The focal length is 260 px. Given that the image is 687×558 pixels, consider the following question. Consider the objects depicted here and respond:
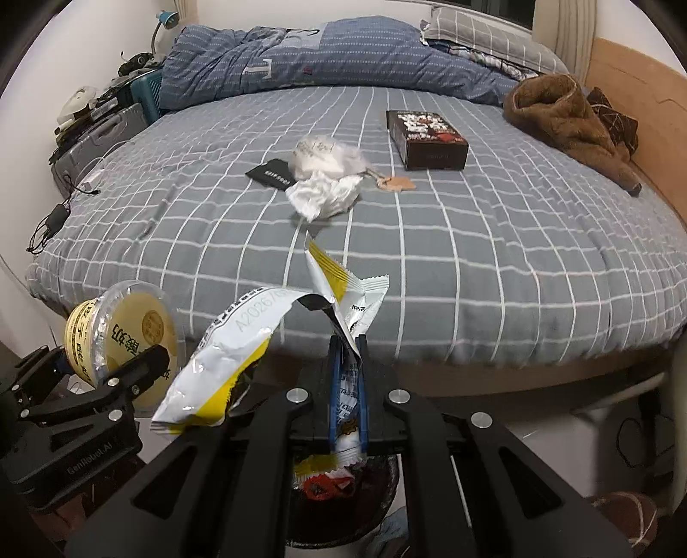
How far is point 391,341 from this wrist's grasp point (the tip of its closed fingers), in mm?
90

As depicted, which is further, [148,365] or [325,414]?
[148,365]

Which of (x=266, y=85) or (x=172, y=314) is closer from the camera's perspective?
(x=172, y=314)

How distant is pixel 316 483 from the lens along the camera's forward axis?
0.429 meters

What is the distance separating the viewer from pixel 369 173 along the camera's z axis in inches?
12.75

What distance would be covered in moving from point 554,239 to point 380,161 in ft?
0.847

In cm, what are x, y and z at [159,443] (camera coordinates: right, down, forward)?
(-55.6, 47.8, 51.1)

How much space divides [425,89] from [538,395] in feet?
3.537

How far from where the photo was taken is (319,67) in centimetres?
70.6

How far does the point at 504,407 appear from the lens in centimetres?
57.5

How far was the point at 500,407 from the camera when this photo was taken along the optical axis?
57.6 centimetres

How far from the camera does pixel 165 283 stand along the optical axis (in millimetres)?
228

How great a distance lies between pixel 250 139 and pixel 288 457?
512 millimetres

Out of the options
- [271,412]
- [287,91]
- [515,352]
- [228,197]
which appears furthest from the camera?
[287,91]

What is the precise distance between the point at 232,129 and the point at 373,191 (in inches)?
17.06

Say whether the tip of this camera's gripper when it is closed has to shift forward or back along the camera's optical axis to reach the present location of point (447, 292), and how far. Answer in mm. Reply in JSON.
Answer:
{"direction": "forward", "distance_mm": 83}

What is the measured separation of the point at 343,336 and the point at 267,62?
3.486ft

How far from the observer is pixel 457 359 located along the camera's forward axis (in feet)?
0.724

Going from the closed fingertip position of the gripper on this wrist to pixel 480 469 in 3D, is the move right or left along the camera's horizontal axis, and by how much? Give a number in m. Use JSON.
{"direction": "right", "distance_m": 0.030}

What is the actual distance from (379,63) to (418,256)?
0.858m

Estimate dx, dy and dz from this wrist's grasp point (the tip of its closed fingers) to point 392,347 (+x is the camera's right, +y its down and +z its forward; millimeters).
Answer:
(34, 20, 84)

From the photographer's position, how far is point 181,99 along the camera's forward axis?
2.386 feet

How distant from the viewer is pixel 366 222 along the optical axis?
0.817ft

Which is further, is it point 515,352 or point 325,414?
point 515,352

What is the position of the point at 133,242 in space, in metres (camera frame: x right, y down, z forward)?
(-0.280, -0.049, 0.255)

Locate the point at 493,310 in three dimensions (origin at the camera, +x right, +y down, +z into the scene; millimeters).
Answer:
(127, 27, 208)

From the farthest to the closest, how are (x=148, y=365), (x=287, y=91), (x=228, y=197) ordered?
(x=287, y=91) → (x=228, y=197) → (x=148, y=365)
